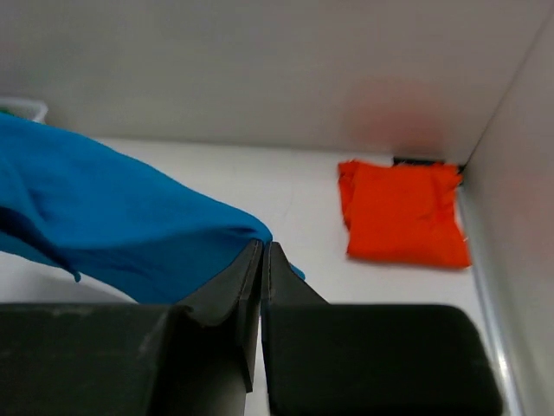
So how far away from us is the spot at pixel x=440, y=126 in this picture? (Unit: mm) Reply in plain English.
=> Roughly 659 millimetres.
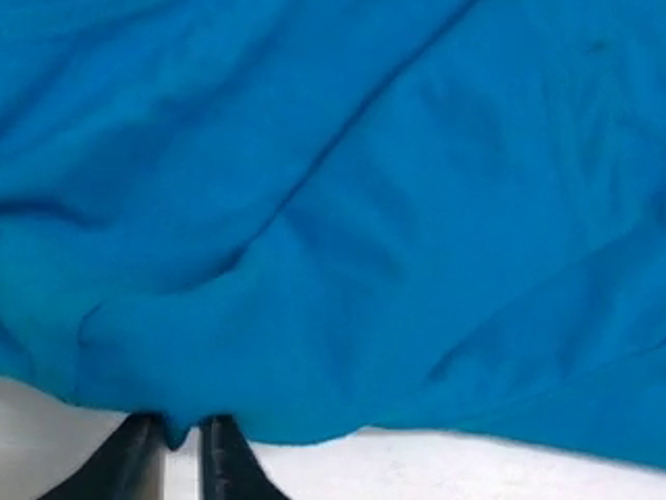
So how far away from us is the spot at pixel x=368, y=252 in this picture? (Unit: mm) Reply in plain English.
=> Roughly 201 millimetres.
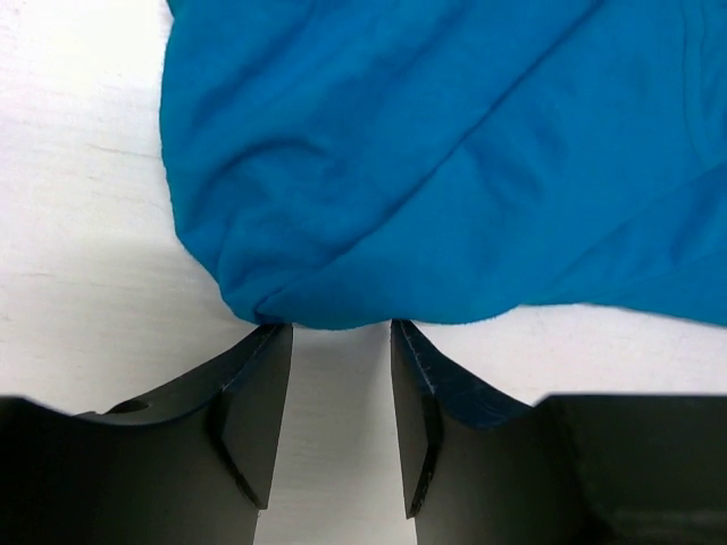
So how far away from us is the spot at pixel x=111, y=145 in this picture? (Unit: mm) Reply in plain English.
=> Roughly 135 millimetres.
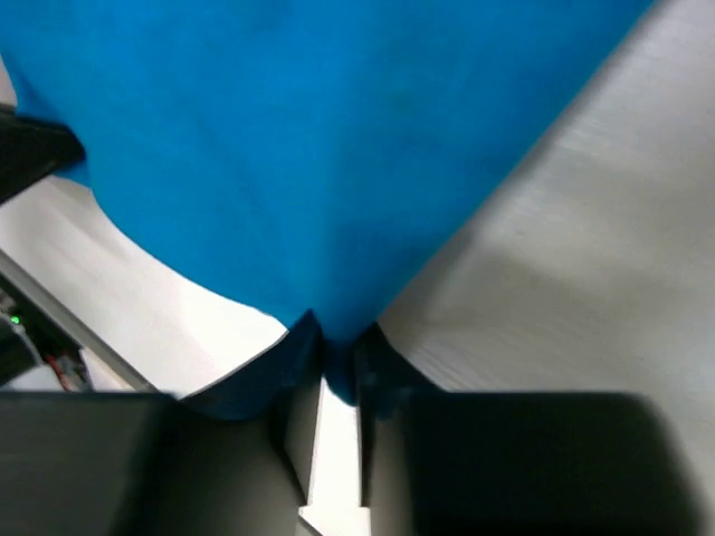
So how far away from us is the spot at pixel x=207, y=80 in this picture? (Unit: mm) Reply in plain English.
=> Roughly 134 millimetres.
